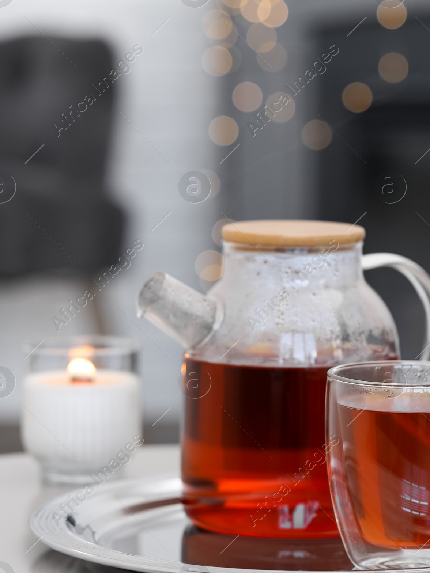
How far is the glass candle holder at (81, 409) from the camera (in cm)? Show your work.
Edges: (81, 336), (81, 484)
True size ≈ 9.1 cm
Apparent size = 484 − 336 = 148 px
Focal length ≈ 2580 px
Distance from the camera = focal length × true size / apparent size = 2580 × 9.1 / 148 = 158.6 cm
